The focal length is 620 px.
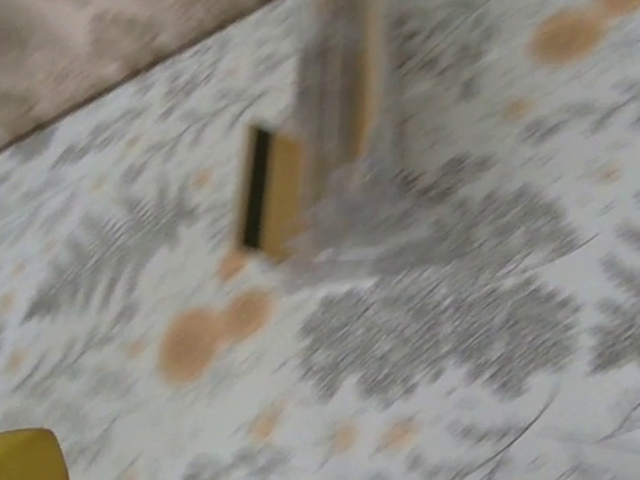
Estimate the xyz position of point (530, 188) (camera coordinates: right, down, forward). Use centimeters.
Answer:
(10.8, -2.6, 30.9)

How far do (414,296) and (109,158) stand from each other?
0.994 feet

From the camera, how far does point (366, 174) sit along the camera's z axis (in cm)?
26.1

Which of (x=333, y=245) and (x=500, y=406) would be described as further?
(x=333, y=245)

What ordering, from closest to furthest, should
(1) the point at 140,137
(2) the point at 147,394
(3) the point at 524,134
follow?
1. (3) the point at 524,134
2. (2) the point at 147,394
3. (1) the point at 140,137

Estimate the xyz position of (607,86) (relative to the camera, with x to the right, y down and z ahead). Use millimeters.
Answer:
(151, -80, 312)

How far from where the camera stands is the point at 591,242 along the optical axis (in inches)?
11.05

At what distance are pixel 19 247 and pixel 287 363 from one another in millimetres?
288

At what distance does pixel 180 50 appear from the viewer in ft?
1.77

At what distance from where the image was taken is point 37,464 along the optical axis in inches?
3.60

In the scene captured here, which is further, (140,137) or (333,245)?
(140,137)

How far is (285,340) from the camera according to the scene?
1.126ft

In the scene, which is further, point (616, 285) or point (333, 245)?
point (333, 245)

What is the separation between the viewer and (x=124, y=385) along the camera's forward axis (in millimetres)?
388

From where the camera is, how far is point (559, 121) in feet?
1.04

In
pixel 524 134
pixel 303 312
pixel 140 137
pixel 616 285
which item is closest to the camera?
pixel 616 285

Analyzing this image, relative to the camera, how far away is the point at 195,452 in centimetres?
34.0

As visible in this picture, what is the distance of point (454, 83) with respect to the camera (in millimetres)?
364

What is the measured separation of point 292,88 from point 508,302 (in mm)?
228

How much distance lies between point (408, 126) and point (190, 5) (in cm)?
24.3

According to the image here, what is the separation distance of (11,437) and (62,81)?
1.732 ft

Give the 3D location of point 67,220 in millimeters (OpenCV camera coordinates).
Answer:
(-195, -16, 496)

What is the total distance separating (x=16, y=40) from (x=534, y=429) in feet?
1.61
